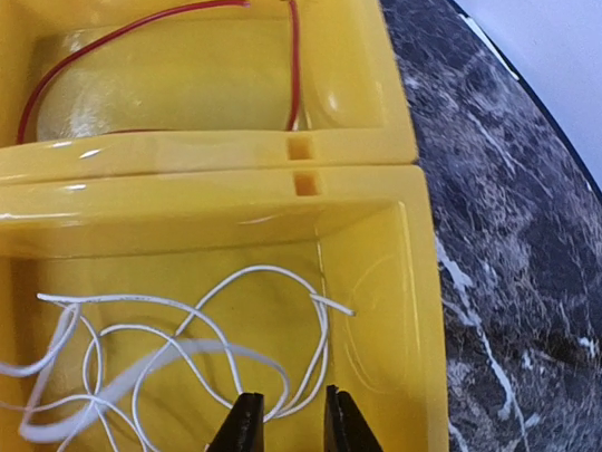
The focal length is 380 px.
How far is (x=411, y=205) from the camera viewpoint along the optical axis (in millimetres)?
100

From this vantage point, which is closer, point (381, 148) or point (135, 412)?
point (381, 148)

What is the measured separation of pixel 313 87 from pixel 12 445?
20.2 centimetres

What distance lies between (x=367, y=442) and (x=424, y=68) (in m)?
0.206

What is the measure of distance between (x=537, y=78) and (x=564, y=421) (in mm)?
254

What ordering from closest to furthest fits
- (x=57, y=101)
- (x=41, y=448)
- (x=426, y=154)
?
(x=41, y=448), (x=57, y=101), (x=426, y=154)

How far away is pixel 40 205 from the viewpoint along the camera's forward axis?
0.251 feet

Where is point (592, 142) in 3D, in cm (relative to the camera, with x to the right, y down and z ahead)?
(23.6, -6.5, 24.2)

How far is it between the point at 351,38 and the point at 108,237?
9.9 centimetres

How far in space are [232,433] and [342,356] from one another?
0.274 feet

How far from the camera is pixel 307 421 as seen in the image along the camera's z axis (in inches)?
6.16

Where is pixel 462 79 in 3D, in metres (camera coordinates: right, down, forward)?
(0.102, -0.091, 0.215)

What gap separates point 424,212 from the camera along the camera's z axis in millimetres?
100

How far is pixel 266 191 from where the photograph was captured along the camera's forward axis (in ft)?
0.299

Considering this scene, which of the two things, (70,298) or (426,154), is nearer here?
(70,298)

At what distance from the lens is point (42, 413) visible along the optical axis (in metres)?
0.130

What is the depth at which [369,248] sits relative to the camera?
0.391 feet

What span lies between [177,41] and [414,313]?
16.7 centimetres

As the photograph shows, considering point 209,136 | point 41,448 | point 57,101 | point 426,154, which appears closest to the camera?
point 209,136

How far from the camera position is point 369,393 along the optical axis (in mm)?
124

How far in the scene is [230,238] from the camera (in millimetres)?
136

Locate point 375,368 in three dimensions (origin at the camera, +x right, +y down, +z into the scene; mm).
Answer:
(24, 47, 119)

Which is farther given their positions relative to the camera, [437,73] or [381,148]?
[437,73]
